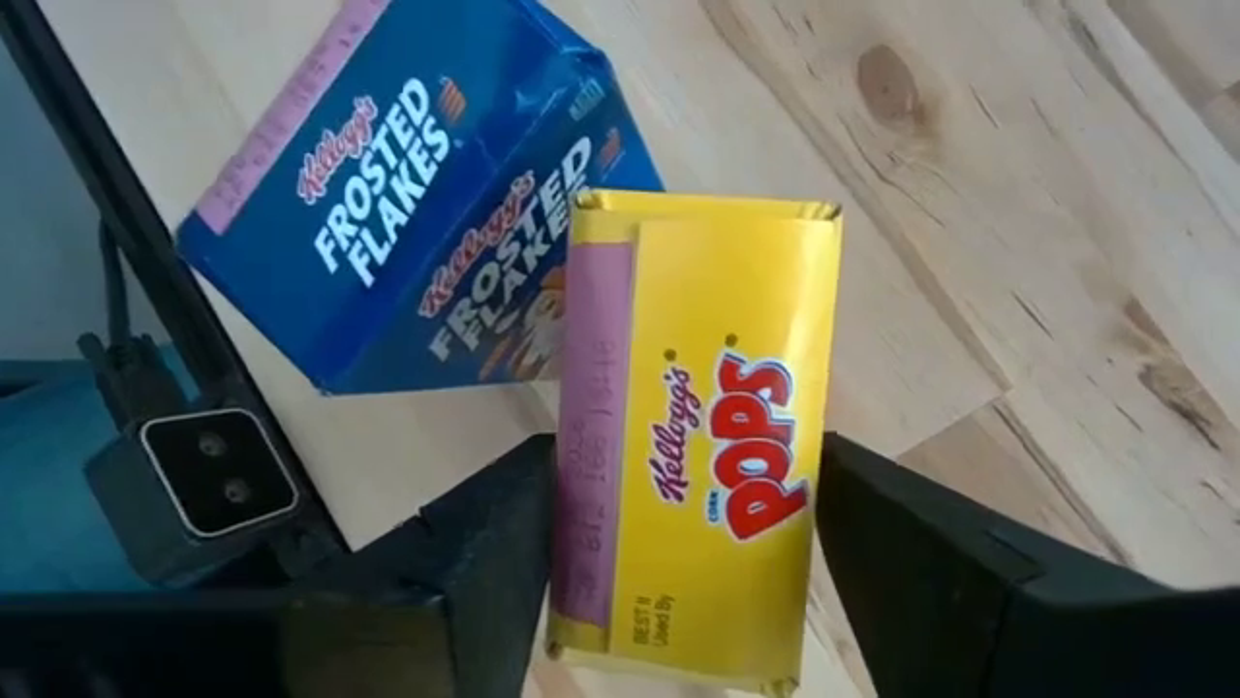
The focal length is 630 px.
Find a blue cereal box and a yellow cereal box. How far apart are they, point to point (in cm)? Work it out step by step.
Blue cereal box: at (398, 204), depth ~ 9.7 cm
Yellow cereal box: at (690, 437), depth ~ 8.5 cm
Difference in the image plane ~ 5.6 cm
Depth difference = 9.7 - 8.5 = 1.2 cm
Straight-line distance = sqrt(difference in the image plane**2 + depth difference**2) = sqrt(5.6**2 + 1.2**2) = 5.7 cm
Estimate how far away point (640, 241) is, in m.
0.086
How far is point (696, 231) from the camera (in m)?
0.084
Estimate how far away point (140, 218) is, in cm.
25.3
